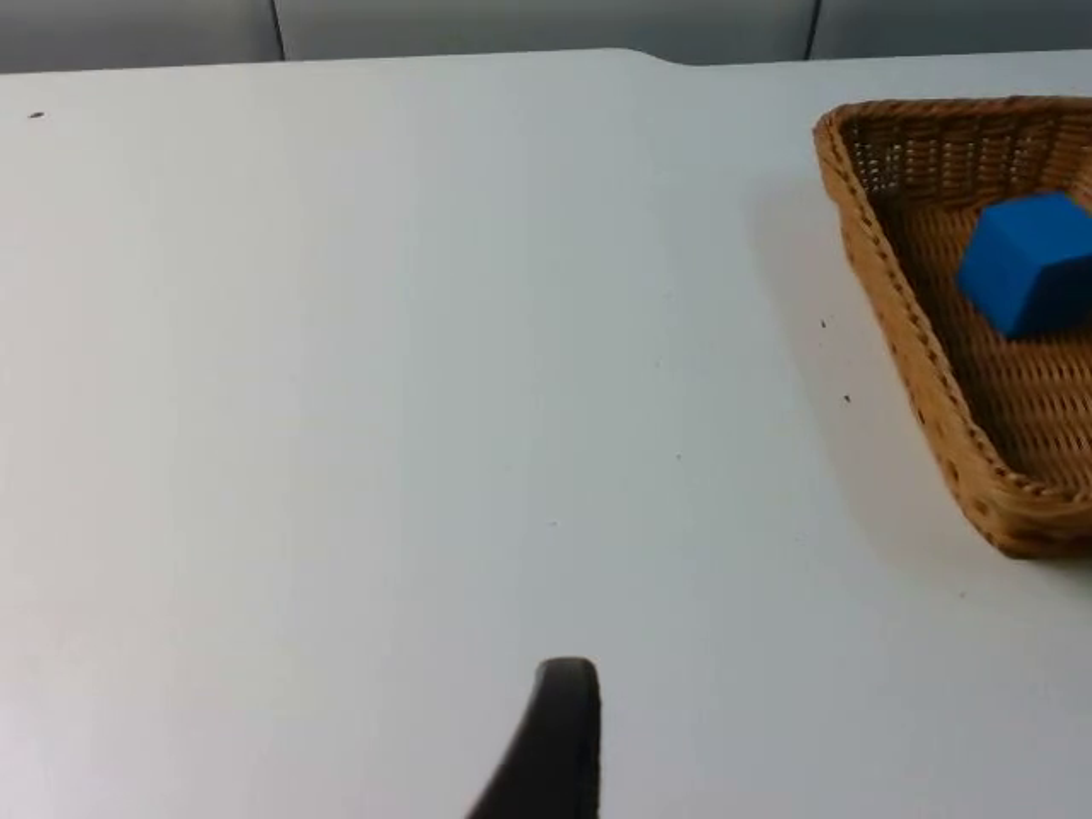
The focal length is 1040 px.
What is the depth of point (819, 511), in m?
0.486
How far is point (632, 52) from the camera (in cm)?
76.3
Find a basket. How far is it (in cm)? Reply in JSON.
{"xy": [911, 169], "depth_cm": 61.3}
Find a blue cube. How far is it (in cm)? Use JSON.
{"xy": [1026, 273], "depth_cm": 52.7}
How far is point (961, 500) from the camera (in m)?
0.473
